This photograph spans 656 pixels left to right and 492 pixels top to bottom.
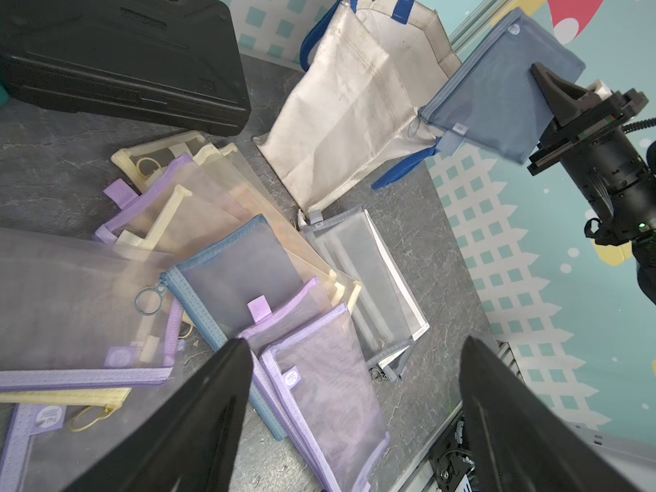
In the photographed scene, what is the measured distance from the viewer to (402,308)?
0.448m

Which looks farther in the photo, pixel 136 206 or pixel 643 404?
pixel 643 404

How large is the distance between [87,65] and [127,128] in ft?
0.235

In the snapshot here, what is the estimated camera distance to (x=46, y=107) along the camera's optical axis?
0.311 metres

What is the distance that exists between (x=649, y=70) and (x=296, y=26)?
2.145ft

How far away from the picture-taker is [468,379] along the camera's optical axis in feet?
0.277

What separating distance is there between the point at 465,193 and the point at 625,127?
0.488 meters

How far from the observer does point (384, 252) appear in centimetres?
45.5

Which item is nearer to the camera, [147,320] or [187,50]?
[147,320]

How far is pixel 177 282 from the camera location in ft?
0.964

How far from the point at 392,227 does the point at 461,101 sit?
32.0 cm

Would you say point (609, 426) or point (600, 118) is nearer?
point (600, 118)

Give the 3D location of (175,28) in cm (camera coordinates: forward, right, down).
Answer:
(36.7, -19.5, -26.4)

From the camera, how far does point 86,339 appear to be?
28.2 cm

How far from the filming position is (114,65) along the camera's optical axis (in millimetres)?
311

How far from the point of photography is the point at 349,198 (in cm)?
54.0

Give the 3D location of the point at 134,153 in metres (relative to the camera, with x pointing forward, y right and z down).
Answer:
(0.334, -0.220, -0.100)

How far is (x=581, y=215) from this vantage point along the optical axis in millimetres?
540

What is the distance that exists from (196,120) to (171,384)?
0.302m

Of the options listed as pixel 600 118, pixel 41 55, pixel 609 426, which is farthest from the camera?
pixel 609 426

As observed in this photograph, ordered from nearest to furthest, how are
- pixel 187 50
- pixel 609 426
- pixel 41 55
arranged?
pixel 41 55 < pixel 187 50 < pixel 609 426

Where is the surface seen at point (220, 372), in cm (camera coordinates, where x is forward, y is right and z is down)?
(7.9, -2.9, 3.2)

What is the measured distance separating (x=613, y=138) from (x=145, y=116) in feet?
1.734
